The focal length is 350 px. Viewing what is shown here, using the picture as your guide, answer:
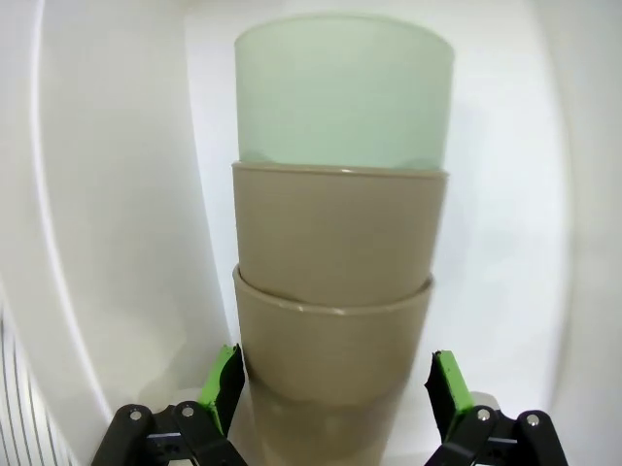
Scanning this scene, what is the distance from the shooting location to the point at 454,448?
73 millimetres
